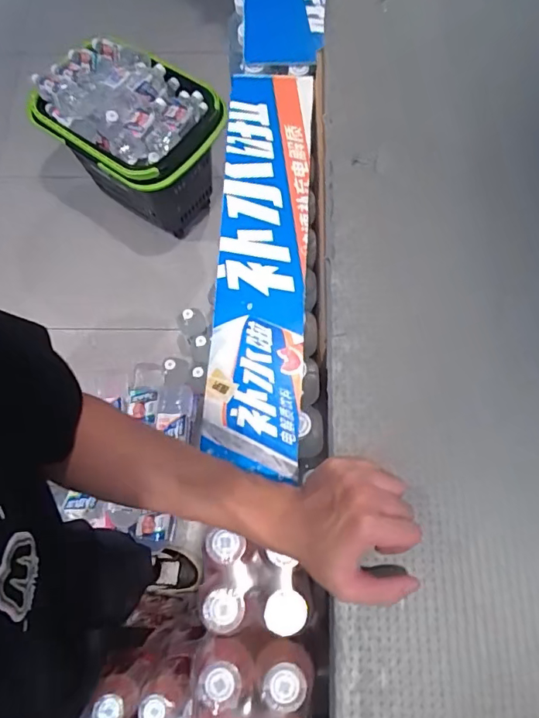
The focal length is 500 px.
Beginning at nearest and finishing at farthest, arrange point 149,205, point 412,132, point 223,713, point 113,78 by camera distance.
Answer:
point 223,713 < point 412,132 < point 113,78 < point 149,205

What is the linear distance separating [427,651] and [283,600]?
0.167 meters

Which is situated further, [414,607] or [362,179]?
[362,179]

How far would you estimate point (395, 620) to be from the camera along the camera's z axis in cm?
41.0

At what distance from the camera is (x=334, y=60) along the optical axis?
1.961 feet

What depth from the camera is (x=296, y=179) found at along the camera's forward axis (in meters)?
0.643

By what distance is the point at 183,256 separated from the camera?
1683mm

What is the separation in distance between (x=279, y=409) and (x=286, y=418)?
0.013 meters

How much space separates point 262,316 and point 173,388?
76.6cm

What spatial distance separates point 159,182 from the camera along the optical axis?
52.02 inches

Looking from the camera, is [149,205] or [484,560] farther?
[149,205]

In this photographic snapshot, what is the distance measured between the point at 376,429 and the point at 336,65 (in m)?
0.437

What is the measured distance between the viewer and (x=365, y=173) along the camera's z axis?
0.543m

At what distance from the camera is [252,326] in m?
0.585

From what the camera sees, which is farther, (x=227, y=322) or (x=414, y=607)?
(x=227, y=322)

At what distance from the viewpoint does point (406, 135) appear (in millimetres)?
541

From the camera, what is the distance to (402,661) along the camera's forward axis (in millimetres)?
401

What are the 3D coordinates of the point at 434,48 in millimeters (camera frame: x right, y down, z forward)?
(182, -344, 551)

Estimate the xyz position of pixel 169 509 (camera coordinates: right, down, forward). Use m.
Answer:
(-0.089, 0.135, 0.446)

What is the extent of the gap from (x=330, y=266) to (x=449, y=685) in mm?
383

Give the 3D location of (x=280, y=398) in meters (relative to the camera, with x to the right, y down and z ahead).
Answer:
(0.013, 0.044, 0.560)

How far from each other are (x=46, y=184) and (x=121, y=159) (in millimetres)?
617

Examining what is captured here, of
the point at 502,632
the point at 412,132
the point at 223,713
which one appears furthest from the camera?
the point at 412,132
